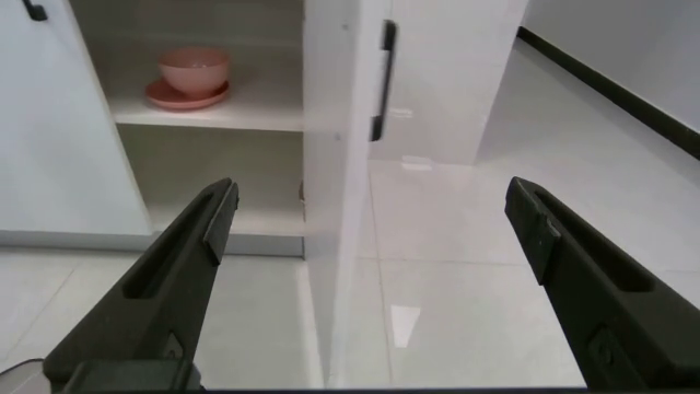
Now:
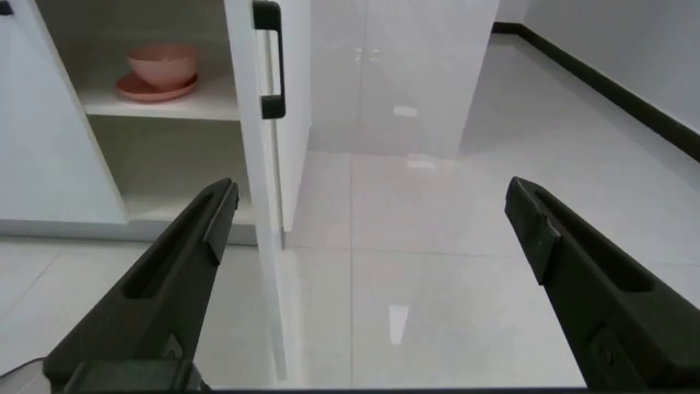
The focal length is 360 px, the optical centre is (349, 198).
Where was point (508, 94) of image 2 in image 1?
[516, 98]
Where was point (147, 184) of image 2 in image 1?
[168, 193]
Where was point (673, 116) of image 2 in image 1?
[682, 121]
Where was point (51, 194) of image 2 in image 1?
[73, 205]
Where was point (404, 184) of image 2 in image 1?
[424, 190]
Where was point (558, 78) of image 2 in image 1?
[563, 82]
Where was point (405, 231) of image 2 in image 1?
[430, 239]
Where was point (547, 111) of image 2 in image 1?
[556, 115]
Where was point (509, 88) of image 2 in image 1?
[517, 92]
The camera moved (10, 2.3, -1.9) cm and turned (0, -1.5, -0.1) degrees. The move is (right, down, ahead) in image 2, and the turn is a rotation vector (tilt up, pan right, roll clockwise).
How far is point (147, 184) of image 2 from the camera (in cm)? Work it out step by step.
Same point in image 1: (168, 193)
Lens distortion: small
Without the rotation = (168, 193) rotated by (0, 1.5, 0.1) degrees = (180, 193)
Disparity in x = 180 - 147 = 33 px
Pixels from centre = 180 - 349 = -169 px
Depth = (focal length × move right - pixels from centre × move ahead) / disparity = (360 × 10 - (-169) × (-1.9)) / 33 = (3600 - 321.1) / 33 = 3278.9 / 33 = 99.4 cm
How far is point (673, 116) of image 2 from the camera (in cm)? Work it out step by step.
Same point in image 1: (682, 121)
Lens distortion: small
Without the rotation = (682, 121) rotated by (0, 1.5, 0.1) degrees = (700, 120)
Disparity in x = 700 - 673 = 27 px
Pixels from centre = 700 - 349 = 351 px
Depth = (focal length × move right - pixels from centre × move ahead) / disparity = (360 × 10 - 351 × (-1.9)) / 27 = (3600 - (-666.9)) / 27 = 4266.9 / 27 = 158.0 cm
